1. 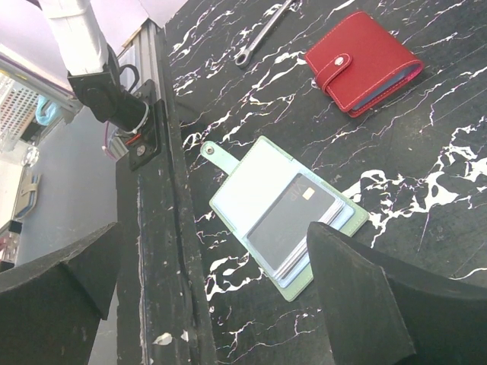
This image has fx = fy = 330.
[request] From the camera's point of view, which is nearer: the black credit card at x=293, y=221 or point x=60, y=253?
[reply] Between point x=60, y=253 and the black credit card at x=293, y=221, the nearer to the camera turns out to be point x=60, y=253.
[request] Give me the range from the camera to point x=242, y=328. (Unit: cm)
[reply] Along the camera's viewing axis, point x=242, y=328 is 31.5cm out.
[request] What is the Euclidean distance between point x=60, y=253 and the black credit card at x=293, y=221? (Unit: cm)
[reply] A string stretched from point x=60, y=253 to the black credit card at x=293, y=221 would measure 23.7cm.
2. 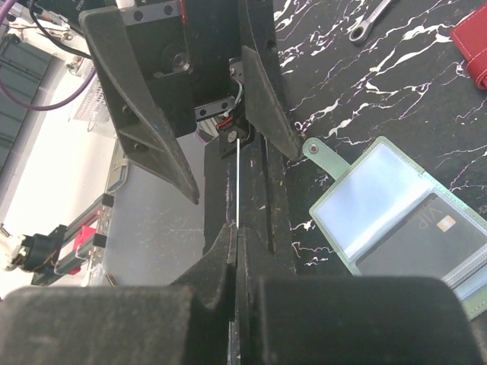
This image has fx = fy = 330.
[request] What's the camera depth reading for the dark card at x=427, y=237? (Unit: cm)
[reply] The dark card at x=427, y=237 lies at roughly 24.3cm from the camera.
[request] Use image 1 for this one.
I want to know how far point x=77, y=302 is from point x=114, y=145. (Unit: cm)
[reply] The distance separating point x=77, y=302 and point x=114, y=145 is roughly 56.4cm.
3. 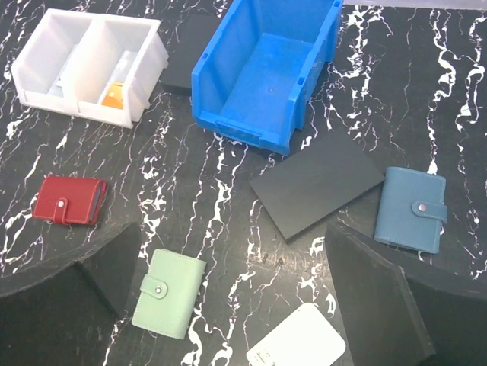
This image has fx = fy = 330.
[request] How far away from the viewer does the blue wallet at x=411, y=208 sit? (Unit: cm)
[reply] In camera coordinates, the blue wallet at x=411, y=208 has a depth of 43.0cm.
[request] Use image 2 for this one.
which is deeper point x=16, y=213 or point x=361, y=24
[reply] Comparing point x=361, y=24 and point x=16, y=213, the more distant object is point x=16, y=213.
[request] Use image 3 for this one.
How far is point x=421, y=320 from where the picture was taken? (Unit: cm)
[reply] Point x=421, y=320 appears at a camera distance of 7.4cm.
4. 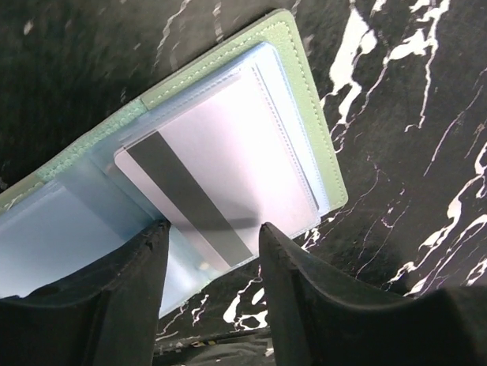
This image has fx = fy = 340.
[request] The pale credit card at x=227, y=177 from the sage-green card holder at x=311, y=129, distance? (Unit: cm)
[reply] From the pale credit card at x=227, y=177 to the sage-green card holder at x=311, y=129 it is 4.3cm.
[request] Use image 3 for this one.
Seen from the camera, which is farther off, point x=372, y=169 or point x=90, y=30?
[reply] Comparing point x=90, y=30 and point x=372, y=169, the more distant object is point x=90, y=30.
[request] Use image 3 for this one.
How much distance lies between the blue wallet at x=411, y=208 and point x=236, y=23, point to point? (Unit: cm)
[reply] The actual distance between the blue wallet at x=411, y=208 and point x=236, y=23 is close to 36.6cm.
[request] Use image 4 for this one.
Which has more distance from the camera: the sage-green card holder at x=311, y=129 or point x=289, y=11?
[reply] Out of point x=289, y=11 and the sage-green card holder at x=311, y=129, the one further from the camera is the sage-green card holder at x=311, y=129.
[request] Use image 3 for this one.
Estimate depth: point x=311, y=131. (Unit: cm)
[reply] Point x=311, y=131 is at a depth of 51.6cm.
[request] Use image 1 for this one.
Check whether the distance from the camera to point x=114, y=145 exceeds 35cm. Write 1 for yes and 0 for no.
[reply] 1
